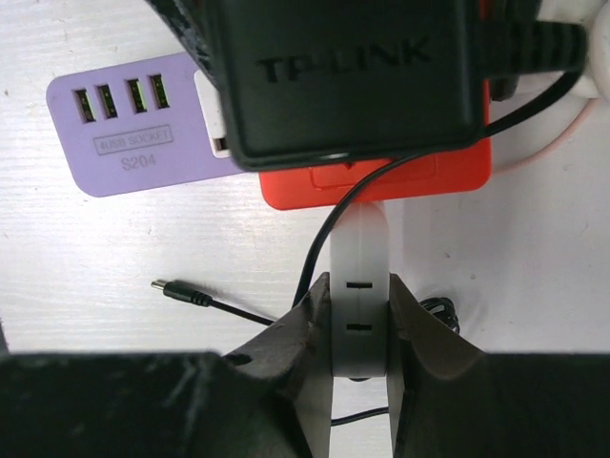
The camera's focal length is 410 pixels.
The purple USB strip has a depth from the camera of one hundred fifty-seven millimetres.
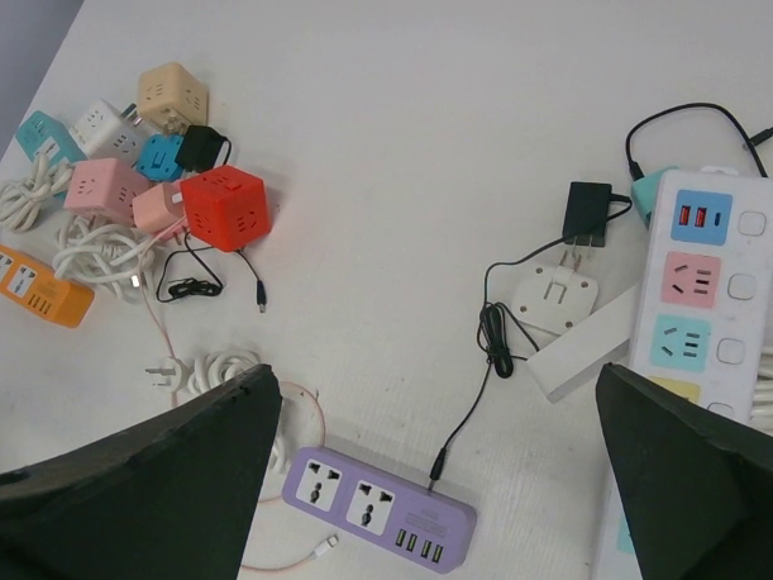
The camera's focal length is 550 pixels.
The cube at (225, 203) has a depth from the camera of five hundred six millimetres.
